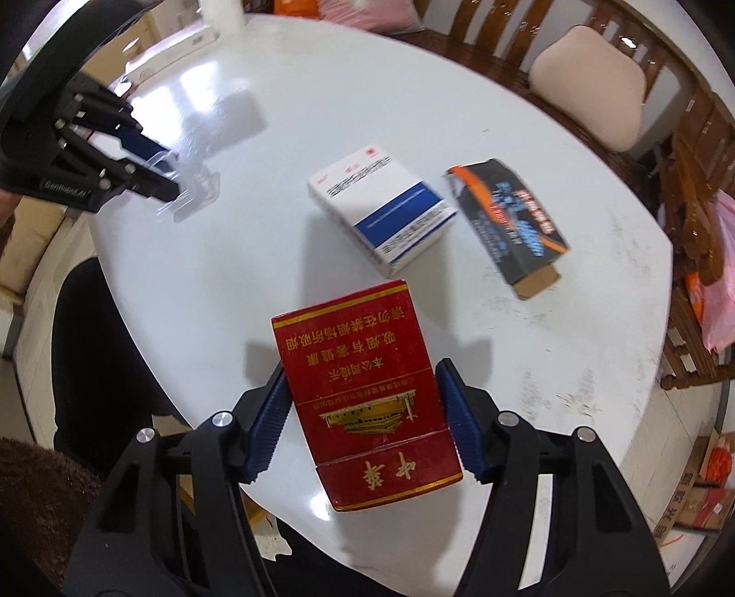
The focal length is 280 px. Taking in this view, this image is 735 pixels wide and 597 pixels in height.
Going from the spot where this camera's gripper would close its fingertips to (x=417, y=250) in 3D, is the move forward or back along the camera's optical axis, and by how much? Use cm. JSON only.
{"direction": "forward", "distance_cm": 5.4}

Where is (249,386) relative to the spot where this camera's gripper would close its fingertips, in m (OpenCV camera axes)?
(-0.076, 0.021, 0.032)

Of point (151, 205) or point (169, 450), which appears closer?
point (169, 450)

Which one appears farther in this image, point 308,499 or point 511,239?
point 511,239

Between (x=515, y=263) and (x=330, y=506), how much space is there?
20.0cm

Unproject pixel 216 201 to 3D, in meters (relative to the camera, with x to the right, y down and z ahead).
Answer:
(-0.125, -0.078, 0.201)

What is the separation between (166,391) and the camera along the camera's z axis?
0.156 m

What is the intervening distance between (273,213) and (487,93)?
296mm

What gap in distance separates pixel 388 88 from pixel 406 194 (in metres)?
0.173

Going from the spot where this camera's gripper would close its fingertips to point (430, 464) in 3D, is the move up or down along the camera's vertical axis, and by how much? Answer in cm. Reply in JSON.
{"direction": "down", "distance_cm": 3.1}

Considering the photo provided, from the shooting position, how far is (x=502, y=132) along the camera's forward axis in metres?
0.238

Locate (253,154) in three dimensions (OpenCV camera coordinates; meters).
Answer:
(-0.102, -0.125, 0.216)

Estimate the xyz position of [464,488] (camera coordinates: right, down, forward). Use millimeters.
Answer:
(62, 125, 143)

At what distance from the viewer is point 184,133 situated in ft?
0.750

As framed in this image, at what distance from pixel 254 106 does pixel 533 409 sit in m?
0.379

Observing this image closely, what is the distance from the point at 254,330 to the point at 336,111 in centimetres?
21.8

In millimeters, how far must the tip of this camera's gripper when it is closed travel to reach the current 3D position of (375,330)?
30

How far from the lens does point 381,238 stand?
0.573 feet

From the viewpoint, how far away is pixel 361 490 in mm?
93

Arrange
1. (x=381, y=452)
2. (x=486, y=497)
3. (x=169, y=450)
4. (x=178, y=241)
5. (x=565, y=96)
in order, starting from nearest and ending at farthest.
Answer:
(x=169, y=450) < (x=381, y=452) < (x=486, y=497) < (x=178, y=241) < (x=565, y=96)

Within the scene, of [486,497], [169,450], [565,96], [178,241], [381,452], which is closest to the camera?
[169,450]

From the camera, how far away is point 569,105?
1.848 feet

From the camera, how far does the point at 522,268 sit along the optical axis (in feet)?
0.552

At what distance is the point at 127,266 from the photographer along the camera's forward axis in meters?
0.183

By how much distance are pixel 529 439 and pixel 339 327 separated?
79 millimetres

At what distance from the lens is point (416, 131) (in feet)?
0.750

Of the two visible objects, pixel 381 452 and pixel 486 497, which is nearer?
pixel 381 452
